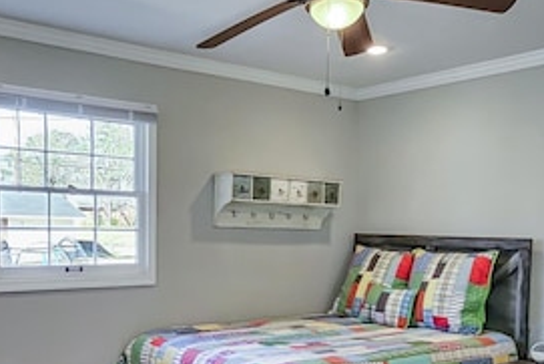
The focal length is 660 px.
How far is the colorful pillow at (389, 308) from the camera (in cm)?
425.4
